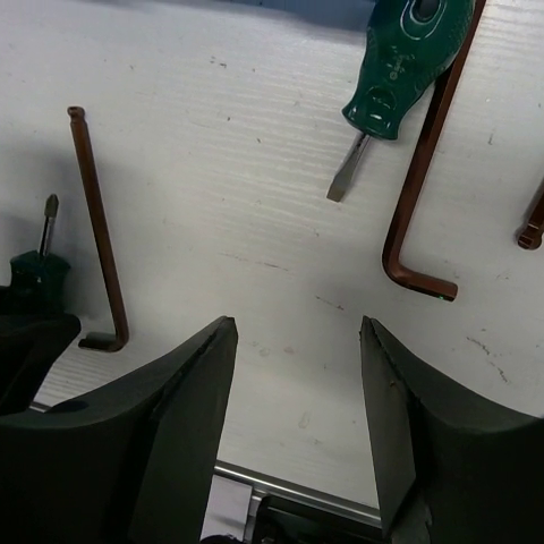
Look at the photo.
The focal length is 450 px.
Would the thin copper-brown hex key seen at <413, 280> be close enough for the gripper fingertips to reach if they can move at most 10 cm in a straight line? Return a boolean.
true
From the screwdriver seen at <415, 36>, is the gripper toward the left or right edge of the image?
left
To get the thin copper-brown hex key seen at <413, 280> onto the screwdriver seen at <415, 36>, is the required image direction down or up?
up
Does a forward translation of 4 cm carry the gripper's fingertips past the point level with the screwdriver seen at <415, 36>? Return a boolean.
false
